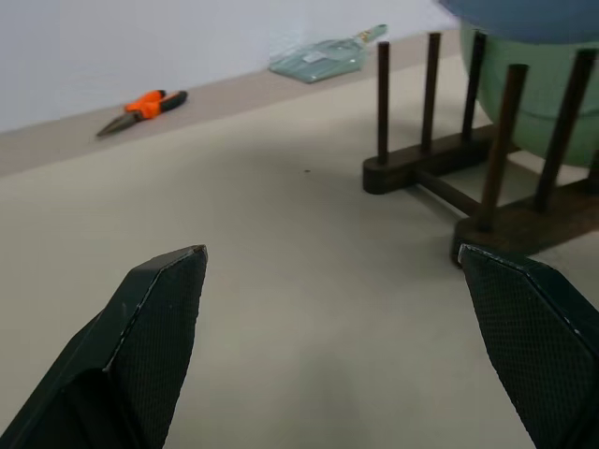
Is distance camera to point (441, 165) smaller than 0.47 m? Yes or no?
yes
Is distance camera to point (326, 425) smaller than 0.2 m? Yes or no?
yes
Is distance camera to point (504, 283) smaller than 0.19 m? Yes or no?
yes
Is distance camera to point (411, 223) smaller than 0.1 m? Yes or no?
no
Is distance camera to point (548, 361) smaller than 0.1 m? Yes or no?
yes
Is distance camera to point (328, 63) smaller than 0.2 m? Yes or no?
no
